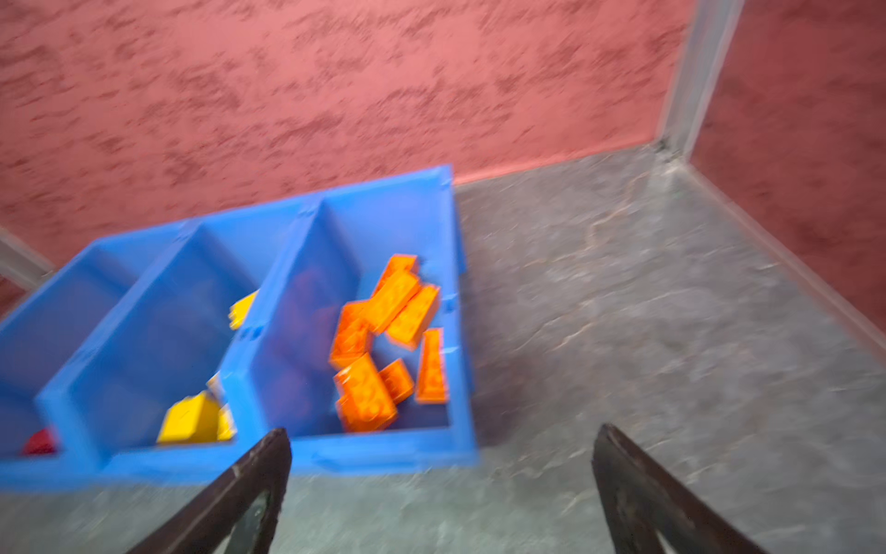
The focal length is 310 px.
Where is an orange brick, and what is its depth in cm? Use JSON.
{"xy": [432, 393], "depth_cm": 27.0}
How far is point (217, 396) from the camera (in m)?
0.309
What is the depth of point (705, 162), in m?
0.451
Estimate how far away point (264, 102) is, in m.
0.438
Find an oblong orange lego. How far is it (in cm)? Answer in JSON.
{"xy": [410, 324], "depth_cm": 31.1}
